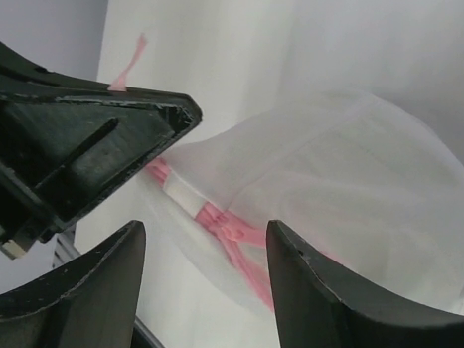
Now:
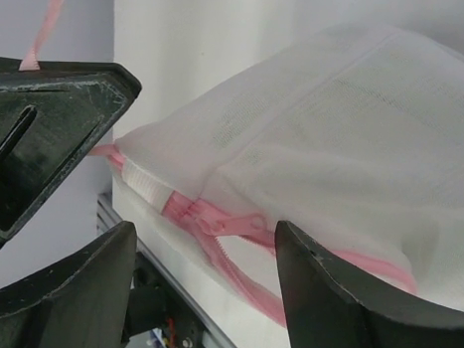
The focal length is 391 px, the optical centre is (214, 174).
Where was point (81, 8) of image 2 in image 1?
[69, 51]
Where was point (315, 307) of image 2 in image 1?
on the gripper
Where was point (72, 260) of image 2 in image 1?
on the gripper
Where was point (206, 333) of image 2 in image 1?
out of view
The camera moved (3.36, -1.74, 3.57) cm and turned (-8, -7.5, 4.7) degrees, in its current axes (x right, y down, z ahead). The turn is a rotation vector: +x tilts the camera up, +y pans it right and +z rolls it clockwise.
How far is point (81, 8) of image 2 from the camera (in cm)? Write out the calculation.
Same point in image 1: (69, 51)
Lens distortion: small
With the camera's turn undone = (69, 51) rotated by (8, 7.5, -4.7) degrees = (107, 5)
Parallax in x = 107 - 81 = 26 px
Pixels from centre = 107 - 214 = -107 px
Depth = (focal length · move right - pixels from centre · move ahead) / parallax = (391 · 3.36 - (-107) · 3.57) / 26 = (1313.76 - (-381.99)) / 26 = 1695.75 / 26 = 65.2 cm
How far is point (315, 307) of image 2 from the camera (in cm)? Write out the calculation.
Same point in image 1: it moves with the camera, so can't triangulate
Estimated depth ≈ 9.3 cm
